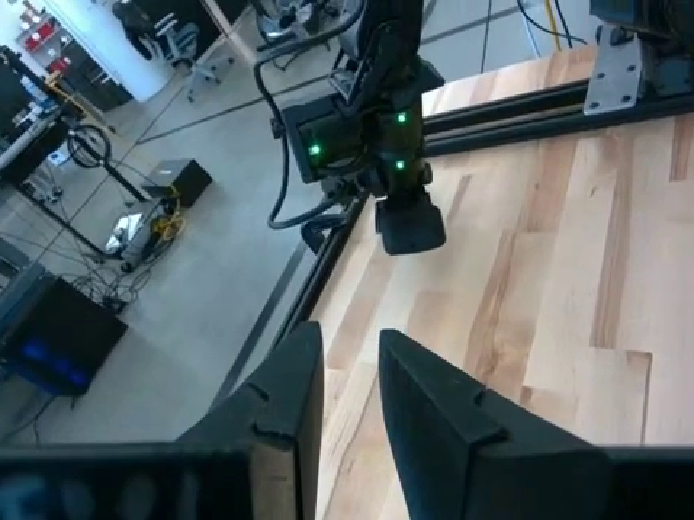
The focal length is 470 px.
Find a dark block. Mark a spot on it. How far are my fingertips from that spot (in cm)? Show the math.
Where the fingertips would meet: at (352, 347), depth ~ 11.0 cm
Dark block: at (411, 230), depth ~ 47.4 cm
Ahead = object depth - fingertip depth = 47.4 - 11.0 = 36.4 cm
Right of the fingertips ~ 9.3 cm
Down from the fingertips ~ -5.5 cm
Straight-line distance = sqrt(ahead**2 + right**2 + down**2) = sqrt(36.4**2 + 9.3**2 + (-5.5)**2) = 38.0 cm
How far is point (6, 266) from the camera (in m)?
2.603
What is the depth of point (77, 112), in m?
2.786
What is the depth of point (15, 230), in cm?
416.8
